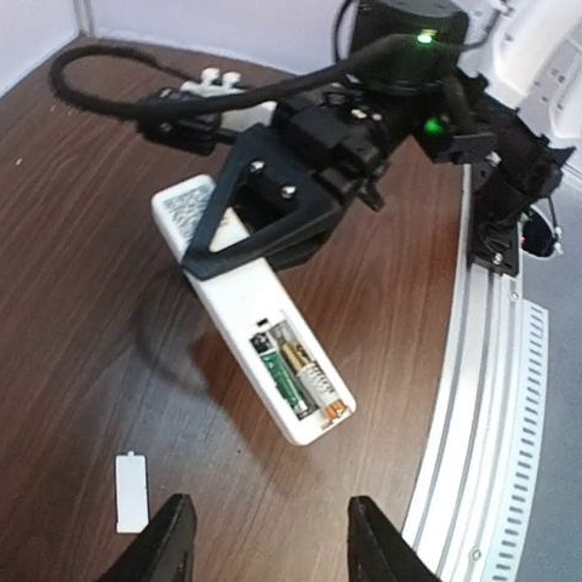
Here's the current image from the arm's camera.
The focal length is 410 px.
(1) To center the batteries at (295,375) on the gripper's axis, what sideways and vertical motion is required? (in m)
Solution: 0.011 metres to the right, 0.022 metres down.
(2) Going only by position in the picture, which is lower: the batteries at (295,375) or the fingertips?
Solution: The fingertips.
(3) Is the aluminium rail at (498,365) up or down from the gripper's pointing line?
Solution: Down.
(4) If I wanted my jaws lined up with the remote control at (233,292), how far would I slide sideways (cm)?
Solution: 1.8 centimetres to the left.
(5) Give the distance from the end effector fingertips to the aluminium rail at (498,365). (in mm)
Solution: 357 millimetres.
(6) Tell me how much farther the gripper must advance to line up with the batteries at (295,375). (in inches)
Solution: 3.8 inches.
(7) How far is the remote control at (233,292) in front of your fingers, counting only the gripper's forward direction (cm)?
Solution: 11.8 centimetres.
